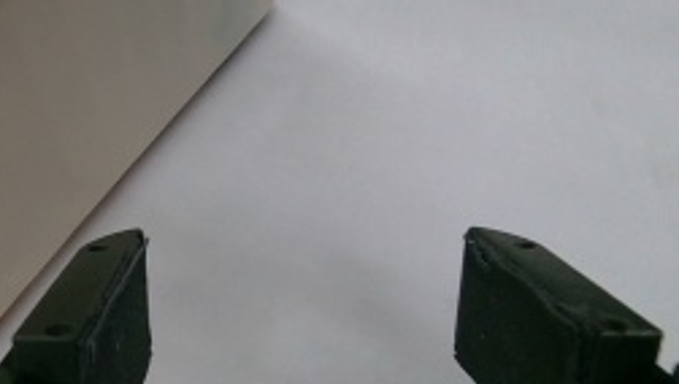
Does the surface at column 244, row 185 lie beyond 10 centimetres of the camera? (yes/no) yes
From where this photo was taken, how far away is the surface at column 523, row 90 in centimeters? Leave out the unit. 22.8
the depth at the surface at column 355, row 325 in centimeters? Leave out the unit. 16.5
Camera-to-surface at column 328, row 68 range in centimeters? Leave out the unit. 22.6
